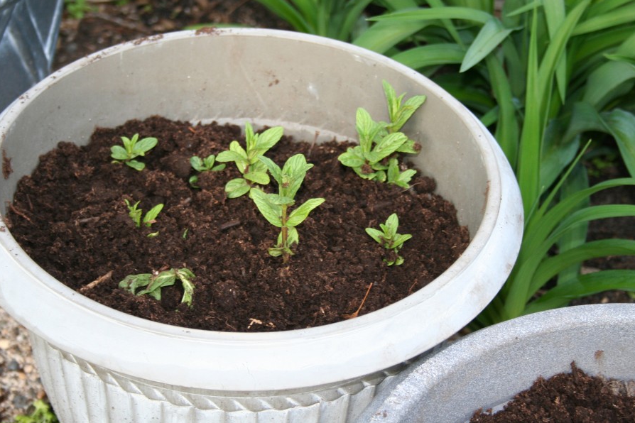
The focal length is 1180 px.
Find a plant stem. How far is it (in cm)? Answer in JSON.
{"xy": [285, 233], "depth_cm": 96.2}
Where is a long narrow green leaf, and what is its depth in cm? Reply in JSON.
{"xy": [532, 128], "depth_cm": 108.8}
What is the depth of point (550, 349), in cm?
93.9
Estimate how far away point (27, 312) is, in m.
0.842
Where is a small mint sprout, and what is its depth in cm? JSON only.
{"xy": [285, 201], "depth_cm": 92.2}
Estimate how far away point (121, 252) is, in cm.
97.1
